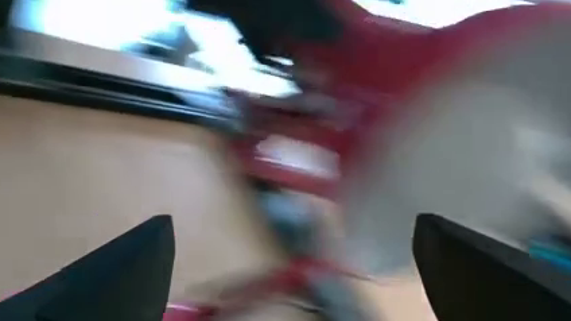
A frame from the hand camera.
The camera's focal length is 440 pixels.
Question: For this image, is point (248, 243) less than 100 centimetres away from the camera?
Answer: yes

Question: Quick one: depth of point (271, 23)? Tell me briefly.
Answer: That's 20.6 centimetres.

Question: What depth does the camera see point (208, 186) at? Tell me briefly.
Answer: Depth: 66.9 centimetres.

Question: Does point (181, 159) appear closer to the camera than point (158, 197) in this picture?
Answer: no

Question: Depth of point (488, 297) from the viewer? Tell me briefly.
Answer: 8.0 centimetres.

